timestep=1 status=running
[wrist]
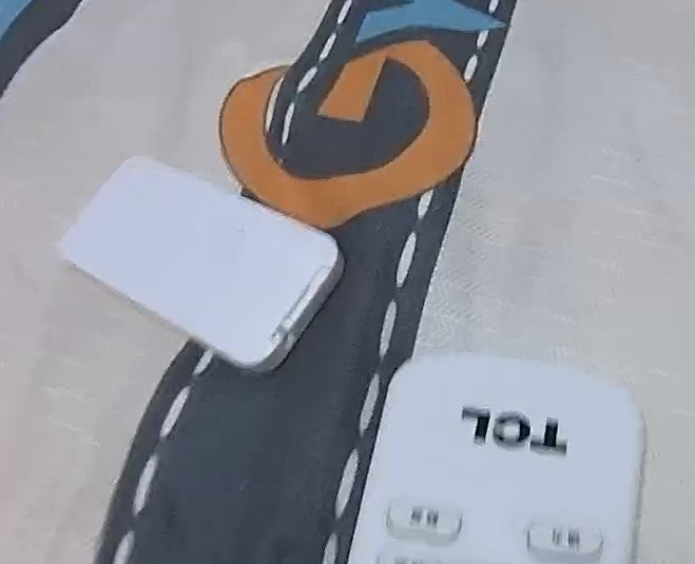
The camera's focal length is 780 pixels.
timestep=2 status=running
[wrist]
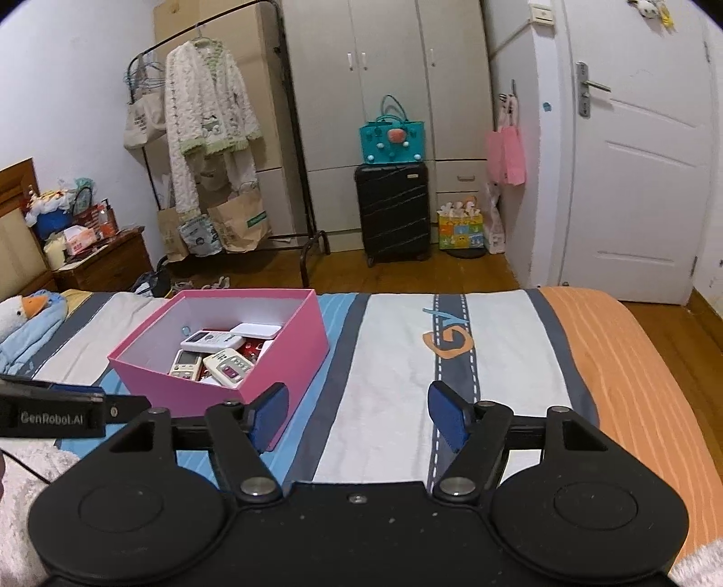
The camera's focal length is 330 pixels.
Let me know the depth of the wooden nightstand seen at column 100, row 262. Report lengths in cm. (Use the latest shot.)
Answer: It's roughly 104.0 centimeters from the lens.
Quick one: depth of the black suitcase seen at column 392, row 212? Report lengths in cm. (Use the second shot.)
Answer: It's 160.5 centimeters away.
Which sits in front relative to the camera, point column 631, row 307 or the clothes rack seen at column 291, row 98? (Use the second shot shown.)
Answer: Point column 631, row 307 is nearer the lens.
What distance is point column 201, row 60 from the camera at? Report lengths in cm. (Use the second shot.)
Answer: 114.0 centimeters from the camera.
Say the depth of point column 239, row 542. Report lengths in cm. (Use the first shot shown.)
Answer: 15.5 centimeters from the camera.
